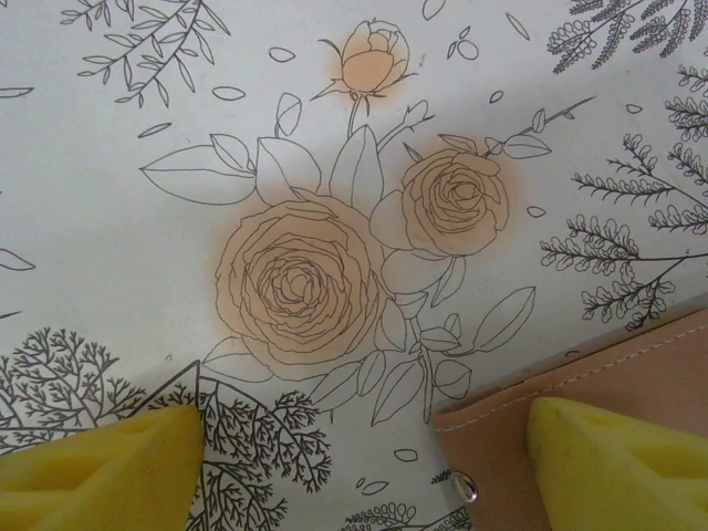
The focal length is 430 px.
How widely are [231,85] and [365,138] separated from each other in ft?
0.11

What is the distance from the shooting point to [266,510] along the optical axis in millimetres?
97

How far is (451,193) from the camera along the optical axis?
10.4 cm

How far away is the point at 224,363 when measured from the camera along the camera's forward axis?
0.320ft

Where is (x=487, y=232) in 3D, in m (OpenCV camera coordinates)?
(0.031, -0.008, 0.104)

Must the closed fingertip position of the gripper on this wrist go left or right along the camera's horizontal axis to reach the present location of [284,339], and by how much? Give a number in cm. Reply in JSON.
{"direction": "left", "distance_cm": 1.9}

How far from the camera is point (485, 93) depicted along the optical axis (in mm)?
106

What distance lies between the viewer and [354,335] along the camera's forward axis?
100mm

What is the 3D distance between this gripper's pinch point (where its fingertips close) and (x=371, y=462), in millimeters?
12

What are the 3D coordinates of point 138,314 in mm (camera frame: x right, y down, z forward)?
(-49, 11, 97)

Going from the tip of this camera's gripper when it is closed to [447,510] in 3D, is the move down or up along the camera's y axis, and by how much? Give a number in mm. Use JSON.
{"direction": "down", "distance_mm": 23}

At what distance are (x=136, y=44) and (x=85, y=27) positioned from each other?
12 millimetres

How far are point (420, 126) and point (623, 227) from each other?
0.185 ft

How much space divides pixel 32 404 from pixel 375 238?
0.278ft

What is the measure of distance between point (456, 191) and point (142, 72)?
79mm

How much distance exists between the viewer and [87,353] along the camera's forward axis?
3.75 inches

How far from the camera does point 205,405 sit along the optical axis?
0.10 meters

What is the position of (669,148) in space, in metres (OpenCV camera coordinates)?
(0.080, -0.030, 0.109)

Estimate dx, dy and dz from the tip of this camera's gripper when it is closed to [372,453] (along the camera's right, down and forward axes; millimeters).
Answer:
(2, 9, 5)

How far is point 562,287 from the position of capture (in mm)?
105

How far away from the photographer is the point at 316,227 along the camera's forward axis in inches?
3.97
